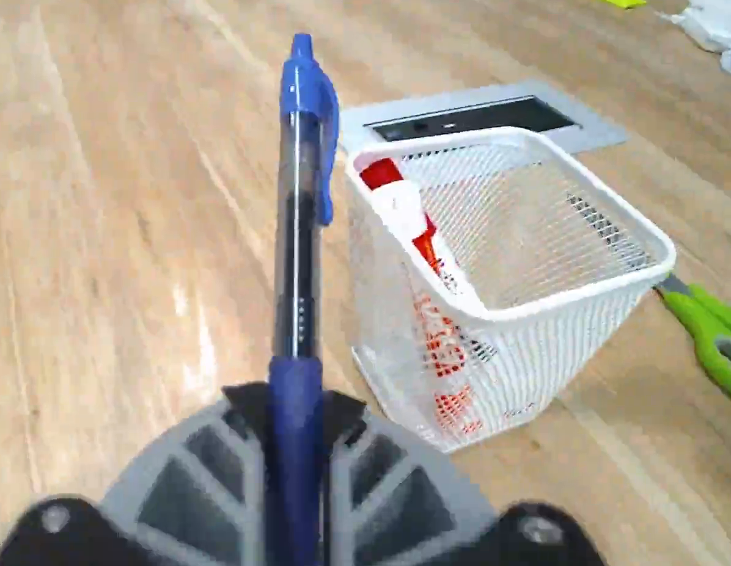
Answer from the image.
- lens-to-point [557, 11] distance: 76 centimeters
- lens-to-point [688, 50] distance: 72 centimeters
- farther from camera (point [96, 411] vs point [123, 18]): point [123, 18]
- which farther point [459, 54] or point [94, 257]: point [459, 54]
